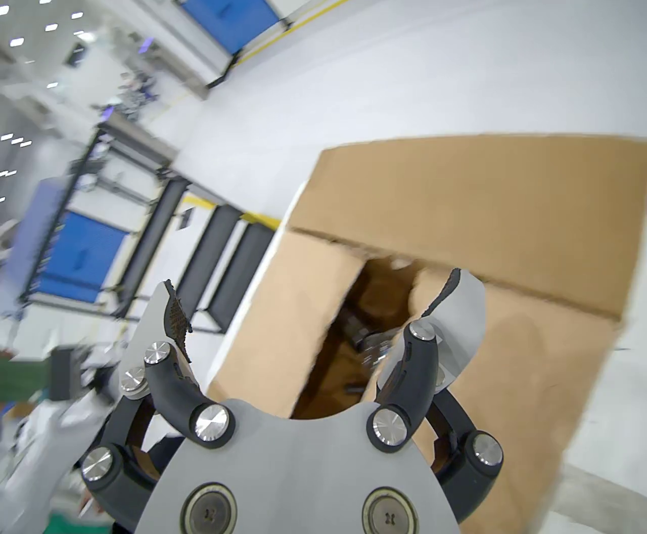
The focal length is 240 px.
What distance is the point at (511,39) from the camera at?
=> about 100.0 cm
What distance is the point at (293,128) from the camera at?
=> about 195.6 cm
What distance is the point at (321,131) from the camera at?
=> about 171.2 cm
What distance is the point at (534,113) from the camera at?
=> about 86.5 cm
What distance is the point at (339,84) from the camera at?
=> about 175.2 cm
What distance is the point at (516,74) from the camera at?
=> about 94.5 cm
